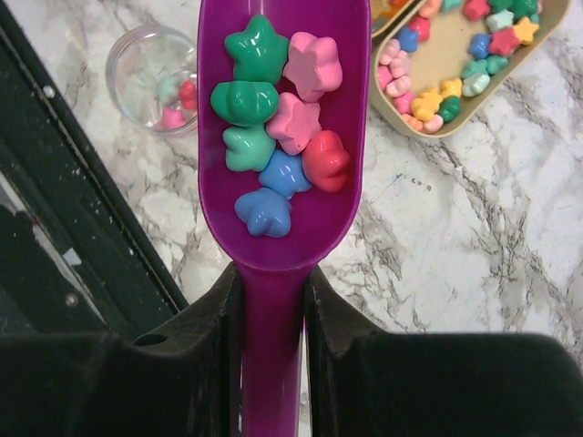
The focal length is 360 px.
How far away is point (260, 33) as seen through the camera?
0.396 feet

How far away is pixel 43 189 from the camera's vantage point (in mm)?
327

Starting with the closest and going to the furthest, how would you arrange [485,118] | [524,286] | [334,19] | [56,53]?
[334,19] → [56,53] → [485,118] → [524,286]

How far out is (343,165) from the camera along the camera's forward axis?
13.0cm

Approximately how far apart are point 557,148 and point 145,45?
15.95 inches

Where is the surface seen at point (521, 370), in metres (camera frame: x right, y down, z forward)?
(0.021, 0.014, 0.033)

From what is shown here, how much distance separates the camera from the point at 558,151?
37.7cm

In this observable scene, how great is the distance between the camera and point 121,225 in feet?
1.120

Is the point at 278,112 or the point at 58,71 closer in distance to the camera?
the point at 278,112

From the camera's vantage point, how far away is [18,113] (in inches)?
12.30

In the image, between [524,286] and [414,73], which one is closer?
[414,73]

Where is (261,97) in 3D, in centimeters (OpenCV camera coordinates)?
(-1.1, -4.2, 12.2)

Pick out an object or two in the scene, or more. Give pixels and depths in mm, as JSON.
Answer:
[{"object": "purple scoop", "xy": [271, 248], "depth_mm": 134}]

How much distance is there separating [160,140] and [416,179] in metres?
0.254

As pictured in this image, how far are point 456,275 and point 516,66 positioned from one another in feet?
0.696

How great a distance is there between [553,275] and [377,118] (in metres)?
0.276

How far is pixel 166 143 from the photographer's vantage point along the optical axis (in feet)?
1.085

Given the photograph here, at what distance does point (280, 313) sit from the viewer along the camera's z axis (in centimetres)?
12.5
